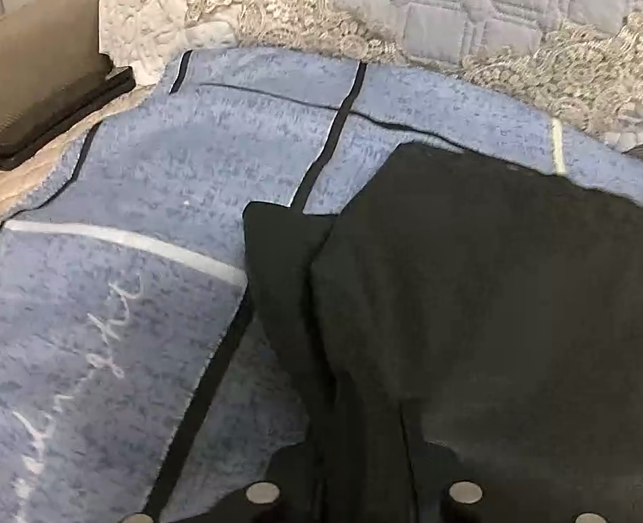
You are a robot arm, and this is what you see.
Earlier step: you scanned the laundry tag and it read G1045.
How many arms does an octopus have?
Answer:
An octopus has eight arms.
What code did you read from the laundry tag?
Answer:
G1045
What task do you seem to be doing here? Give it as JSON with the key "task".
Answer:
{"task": "handling or folding a dark piece of fabric"}
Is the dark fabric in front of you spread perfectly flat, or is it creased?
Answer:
Creased, with some folds
What depth would a depth sensor at the camera report for the blue blanket @ column 51, row 354? No need to be exact.
Answer:
14 cm
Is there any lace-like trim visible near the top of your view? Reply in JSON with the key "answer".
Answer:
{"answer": "yes"}
